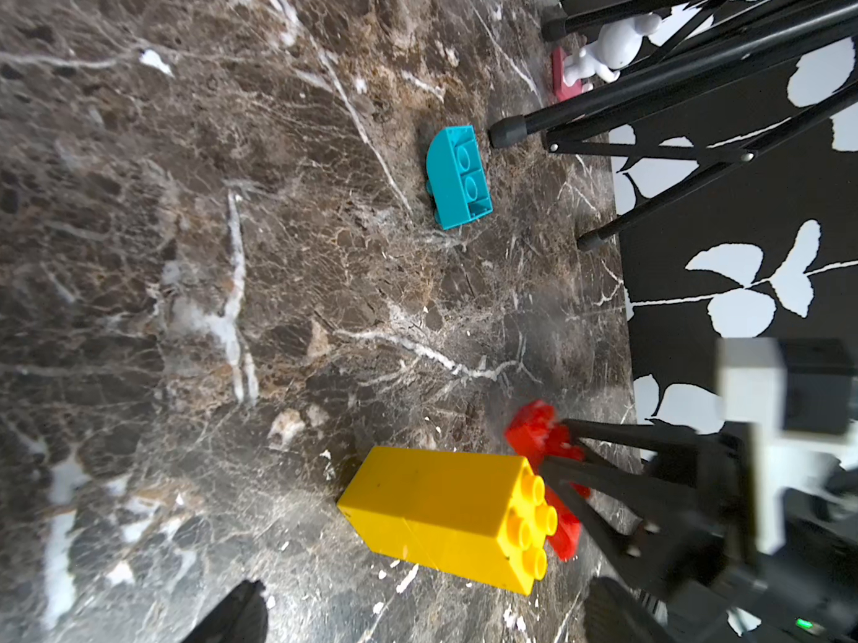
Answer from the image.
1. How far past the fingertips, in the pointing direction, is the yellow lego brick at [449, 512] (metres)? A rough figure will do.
0.05 metres.
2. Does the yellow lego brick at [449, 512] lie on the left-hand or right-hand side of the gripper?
Right.
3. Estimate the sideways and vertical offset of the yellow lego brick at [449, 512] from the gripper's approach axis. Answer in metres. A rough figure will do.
Right by 0.01 metres and down by 0.02 metres.
